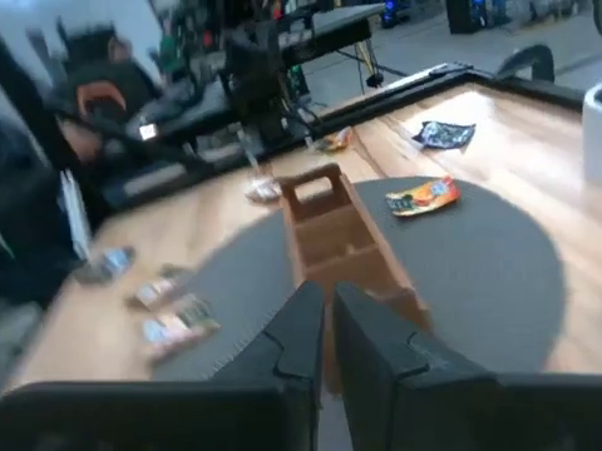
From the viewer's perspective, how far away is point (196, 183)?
29.81 inches

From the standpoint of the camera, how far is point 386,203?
0.473 metres

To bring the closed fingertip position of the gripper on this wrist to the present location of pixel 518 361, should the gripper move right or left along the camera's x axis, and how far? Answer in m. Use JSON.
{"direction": "right", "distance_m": 0.129}

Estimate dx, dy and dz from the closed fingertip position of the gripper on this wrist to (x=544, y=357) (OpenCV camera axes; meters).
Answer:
(0.143, 0.063, 0.144)

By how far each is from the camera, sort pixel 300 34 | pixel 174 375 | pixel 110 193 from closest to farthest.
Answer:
pixel 174 375
pixel 300 34
pixel 110 193

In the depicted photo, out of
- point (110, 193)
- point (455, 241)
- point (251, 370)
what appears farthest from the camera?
point (110, 193)

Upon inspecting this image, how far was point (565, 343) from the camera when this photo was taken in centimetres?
25.9

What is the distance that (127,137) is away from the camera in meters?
0.695

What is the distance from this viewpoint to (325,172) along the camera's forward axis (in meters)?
0.452

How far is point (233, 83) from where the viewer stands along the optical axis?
685 millimetres

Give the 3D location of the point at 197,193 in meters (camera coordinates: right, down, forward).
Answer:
(-0.185, -0.057, 0.720)

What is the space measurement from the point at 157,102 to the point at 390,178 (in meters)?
0.958

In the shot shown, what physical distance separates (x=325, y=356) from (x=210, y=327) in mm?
163

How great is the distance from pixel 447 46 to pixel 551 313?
4.664 meters

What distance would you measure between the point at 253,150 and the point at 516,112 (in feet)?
1.398

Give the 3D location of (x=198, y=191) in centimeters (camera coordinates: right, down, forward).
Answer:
(-18.5, -6.2, 73.1)

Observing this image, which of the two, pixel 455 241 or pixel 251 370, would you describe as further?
pixel 455 241

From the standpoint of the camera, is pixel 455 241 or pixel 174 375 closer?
pixel 174 375

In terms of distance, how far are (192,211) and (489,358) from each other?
509 millimetres

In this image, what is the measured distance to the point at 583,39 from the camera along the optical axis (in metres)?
3.252

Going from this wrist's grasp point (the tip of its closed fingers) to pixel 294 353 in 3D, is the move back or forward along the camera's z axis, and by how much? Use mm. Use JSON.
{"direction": "back", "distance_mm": 45}

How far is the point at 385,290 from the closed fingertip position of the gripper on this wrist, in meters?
0.194

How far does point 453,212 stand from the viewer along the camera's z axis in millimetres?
416

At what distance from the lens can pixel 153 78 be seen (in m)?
2.172

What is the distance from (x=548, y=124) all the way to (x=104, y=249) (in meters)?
0.659

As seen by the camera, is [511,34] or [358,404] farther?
[511,34]

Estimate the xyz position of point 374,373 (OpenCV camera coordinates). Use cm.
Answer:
(1.3, 2.7, 7.4)
